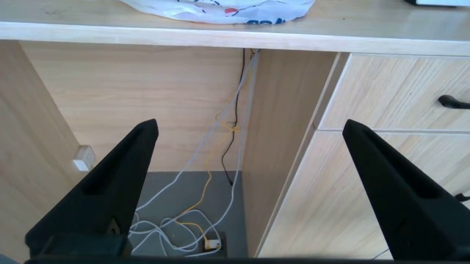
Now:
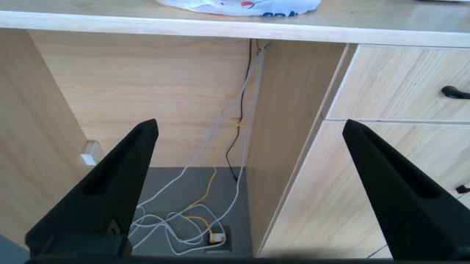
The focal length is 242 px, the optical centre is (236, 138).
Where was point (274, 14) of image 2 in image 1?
[259, 21]
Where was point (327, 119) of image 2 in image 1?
[319, 129]
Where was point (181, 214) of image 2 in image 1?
[176, 220]
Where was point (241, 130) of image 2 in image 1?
[236, 135]
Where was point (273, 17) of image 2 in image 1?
[259, 24]
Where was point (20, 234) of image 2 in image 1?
[8, 244]
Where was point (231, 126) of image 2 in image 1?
[226, 130]
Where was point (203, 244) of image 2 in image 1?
[198, 251]
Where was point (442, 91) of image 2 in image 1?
[439, 100]
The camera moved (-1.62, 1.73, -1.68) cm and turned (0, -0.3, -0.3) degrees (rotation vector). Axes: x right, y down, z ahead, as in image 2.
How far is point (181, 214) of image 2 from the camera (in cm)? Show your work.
In image 1: (176, 220)
Lens distortion: small
Corrected for the turn = (176, 220) rotated by (0, 0.3, 0.3) degrees = (177, 220)
Parallax in y = 220 - 214 = 6 px, too small to triangulate
Depth ≈ 107.7 cm
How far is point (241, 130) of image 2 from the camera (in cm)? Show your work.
In image 1: (236, 135)
Lens distortion: small
Corrected for the turn = (236, 135) rotated by (0, 0.3, 0.3) degrees = (237, 135)
Parallax in y = 135 - 130 = 5 px, too small to triangulate
Depth ≈ 104.4 cm
